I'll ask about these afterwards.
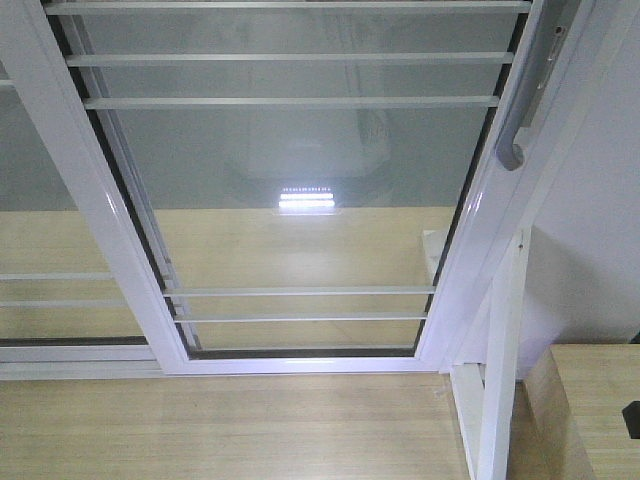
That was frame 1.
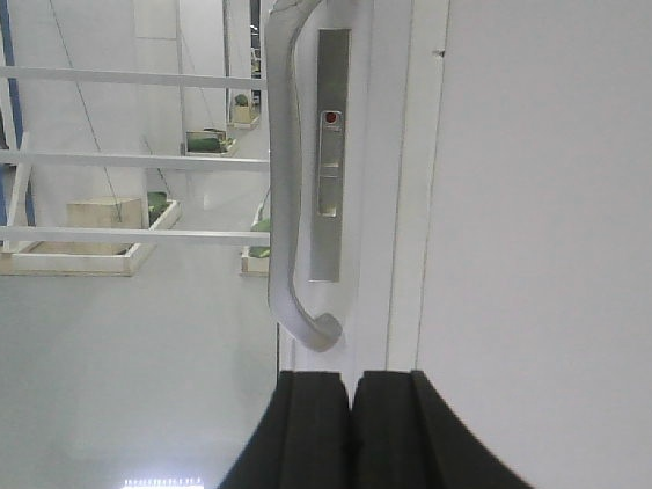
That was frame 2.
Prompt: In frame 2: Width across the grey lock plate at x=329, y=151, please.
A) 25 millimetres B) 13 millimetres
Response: A

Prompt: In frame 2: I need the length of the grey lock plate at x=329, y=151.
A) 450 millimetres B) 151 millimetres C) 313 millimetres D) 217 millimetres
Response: D

